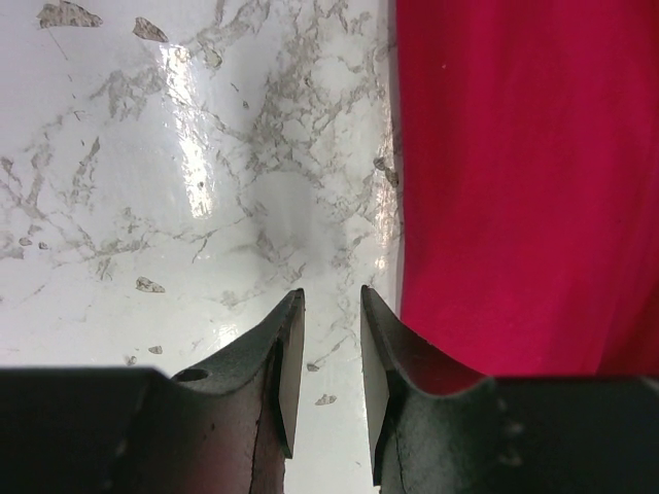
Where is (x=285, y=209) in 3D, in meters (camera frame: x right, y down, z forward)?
(-0.018, -0.015, 0.150)

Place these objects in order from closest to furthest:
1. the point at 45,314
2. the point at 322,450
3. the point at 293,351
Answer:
the point at 293,351, the point at 45,314, the point at 322,450

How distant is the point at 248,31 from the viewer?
0.120 meters

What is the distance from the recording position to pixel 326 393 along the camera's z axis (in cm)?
20.3

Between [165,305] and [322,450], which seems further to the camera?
[322,450]

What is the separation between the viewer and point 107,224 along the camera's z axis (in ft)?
0.469

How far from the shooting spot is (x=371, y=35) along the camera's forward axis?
125mm

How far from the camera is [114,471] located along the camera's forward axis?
3.0 centimetres

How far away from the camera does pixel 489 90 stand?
13.5 centimetres

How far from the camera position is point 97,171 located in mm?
133

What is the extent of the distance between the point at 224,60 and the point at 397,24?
5.4 centimetres

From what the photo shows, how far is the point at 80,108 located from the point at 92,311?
79mm

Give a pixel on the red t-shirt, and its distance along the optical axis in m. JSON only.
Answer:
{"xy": [525, 185], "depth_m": 0.155}

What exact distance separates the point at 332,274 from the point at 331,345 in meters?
0.039

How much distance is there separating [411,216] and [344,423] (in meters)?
0.125

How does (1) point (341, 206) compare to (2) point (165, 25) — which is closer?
(2) point (165, 25)

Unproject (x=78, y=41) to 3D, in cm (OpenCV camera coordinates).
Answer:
(-7.4, -6.0, 11.5)

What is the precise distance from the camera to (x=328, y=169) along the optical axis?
0.476 ft
